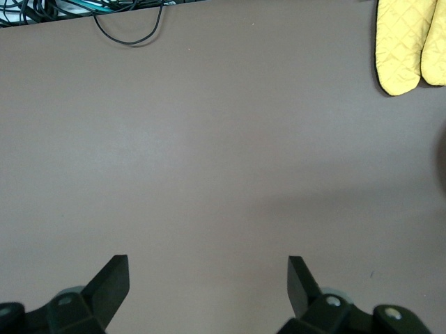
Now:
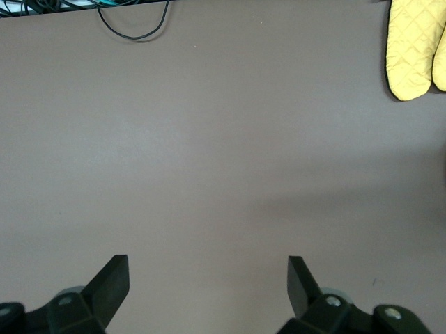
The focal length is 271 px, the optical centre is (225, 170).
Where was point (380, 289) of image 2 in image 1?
[378, 281]
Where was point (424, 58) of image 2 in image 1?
[413, 53]
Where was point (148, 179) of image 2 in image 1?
[147, 179]
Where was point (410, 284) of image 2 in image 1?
[407, 275]
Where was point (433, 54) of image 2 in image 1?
[421, 49]
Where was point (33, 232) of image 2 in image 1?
[36, 235]
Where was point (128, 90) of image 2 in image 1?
[125, 94]
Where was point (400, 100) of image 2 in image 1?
[390, 95]
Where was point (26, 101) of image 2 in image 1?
[27, 108]
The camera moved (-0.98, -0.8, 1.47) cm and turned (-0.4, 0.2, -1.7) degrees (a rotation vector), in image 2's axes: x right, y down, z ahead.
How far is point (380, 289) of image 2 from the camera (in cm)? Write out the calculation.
Same point in image 1: (378, 281)
Lens distortion: small
With the camera's turn undone = (378, 281) rotated by (0.4, -0.2, 1.7) degrees = (373, 283)
Shift in x = 373 - 380 = -7 px, too small to triangulate
Depth by eye ~ 63.4 cm
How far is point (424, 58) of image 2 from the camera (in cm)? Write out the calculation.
Same point in image 1: (413, 53)
Lens distortion: small
With the camera's turn undone = (413, 53) rotated by (0.4, -0.2, 1.7) degrees = (416, 57)
Shift in x = 416 - 424 = -8 px, too small to triangulate
Depth by eye ~ 58.4 cm
